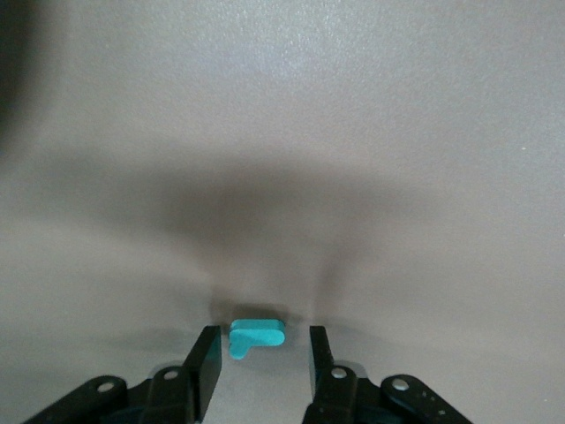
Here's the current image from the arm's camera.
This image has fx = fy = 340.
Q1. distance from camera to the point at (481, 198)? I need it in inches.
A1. 5.8in.

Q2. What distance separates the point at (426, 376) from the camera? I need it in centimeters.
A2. The point at (426, 376) sits about 17.4cm away.

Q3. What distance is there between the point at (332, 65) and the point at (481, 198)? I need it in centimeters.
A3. The distance is about 8.5cm.

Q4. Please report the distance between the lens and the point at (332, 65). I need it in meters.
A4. Somewhere near 0.128m.

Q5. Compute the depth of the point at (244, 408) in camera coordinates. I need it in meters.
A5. Somewhere near 0.174m.

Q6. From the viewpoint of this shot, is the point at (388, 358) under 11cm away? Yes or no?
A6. No.

